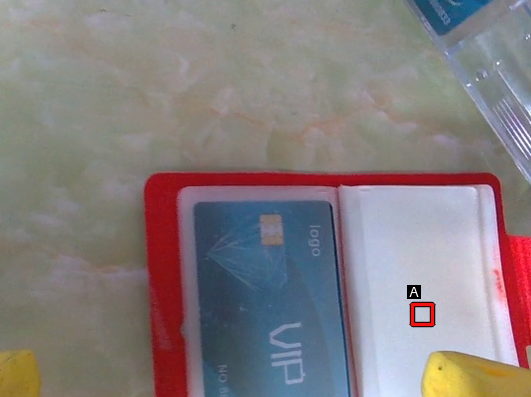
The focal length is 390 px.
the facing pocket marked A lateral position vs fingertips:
Right 76 mm
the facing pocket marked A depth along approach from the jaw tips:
48 mm
